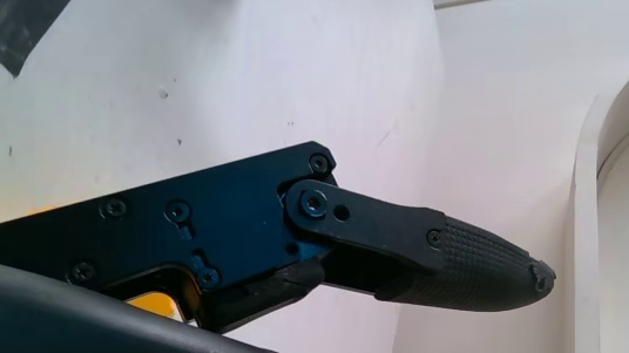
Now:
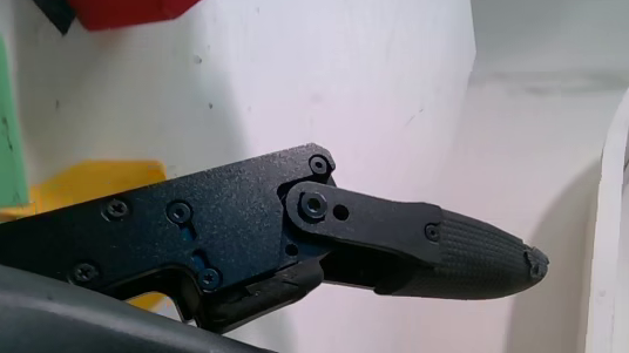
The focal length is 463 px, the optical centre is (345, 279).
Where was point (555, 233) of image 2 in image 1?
[536, 240]
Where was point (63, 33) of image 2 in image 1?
[15, 76]
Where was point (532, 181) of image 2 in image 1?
[508, 193]
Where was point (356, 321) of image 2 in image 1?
[341, 347]
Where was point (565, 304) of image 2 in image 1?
[548, 315]
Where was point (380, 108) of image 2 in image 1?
[355, 130]
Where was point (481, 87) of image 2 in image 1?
[452, 102]
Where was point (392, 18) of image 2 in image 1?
[362, 39]
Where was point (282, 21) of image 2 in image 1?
[251, 49]
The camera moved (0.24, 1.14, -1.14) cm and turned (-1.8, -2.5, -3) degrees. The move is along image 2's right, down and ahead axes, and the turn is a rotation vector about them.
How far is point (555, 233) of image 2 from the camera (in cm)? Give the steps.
Same point in image 1: (536, 240)
Lens distortion: small
Without the rotation = (536, 240) rotated by (1.8, 2.5, 3) degrees = (563, 235)
Parallax in x = 563 - 555 = 8 px, too small to triangulate
Depth ~ 71.4 cm
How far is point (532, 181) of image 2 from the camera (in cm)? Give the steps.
Same point in image 1: (508, 193)
Lens distortion: small
Without the rotation = (508, 193) rotated by (1.8, 2.5, 3) degrees = (537, 186)
Parallax in x = 537 - 532 = 5 px, too small to triangulate
Depth ~ 76.1 cm
